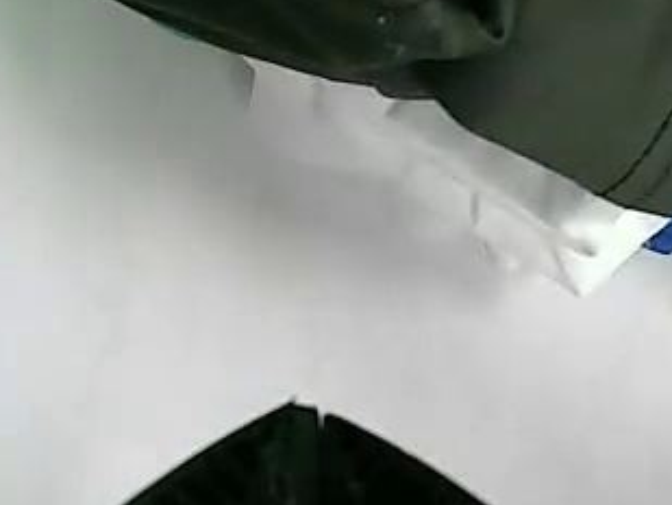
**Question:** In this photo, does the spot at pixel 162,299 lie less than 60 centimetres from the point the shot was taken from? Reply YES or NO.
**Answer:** YES

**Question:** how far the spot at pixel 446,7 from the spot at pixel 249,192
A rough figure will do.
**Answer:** Approximately 13 centimetres.

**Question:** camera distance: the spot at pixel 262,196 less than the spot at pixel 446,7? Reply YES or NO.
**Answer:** NO

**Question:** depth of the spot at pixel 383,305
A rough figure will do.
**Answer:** Looks like 26 centimetres.

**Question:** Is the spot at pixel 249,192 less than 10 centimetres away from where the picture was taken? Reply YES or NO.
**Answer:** NO

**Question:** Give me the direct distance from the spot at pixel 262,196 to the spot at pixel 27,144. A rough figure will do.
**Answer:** Somewhere around 8 centimetres.

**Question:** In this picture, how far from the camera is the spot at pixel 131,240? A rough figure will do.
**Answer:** It's about 28 centimetres away.

